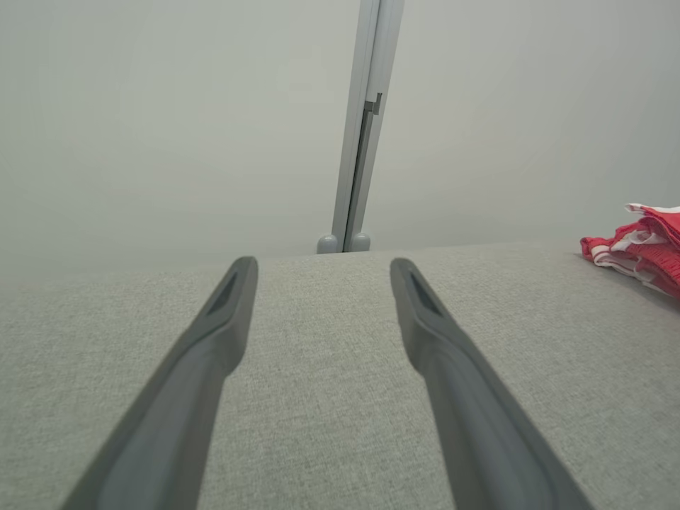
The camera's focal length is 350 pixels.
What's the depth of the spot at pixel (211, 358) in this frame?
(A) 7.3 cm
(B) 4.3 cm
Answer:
A
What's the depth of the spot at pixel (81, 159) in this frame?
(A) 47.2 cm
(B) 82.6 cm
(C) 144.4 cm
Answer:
A
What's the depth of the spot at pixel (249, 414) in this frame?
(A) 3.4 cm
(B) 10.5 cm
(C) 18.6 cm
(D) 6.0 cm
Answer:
C
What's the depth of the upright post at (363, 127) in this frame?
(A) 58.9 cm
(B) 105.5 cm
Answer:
A
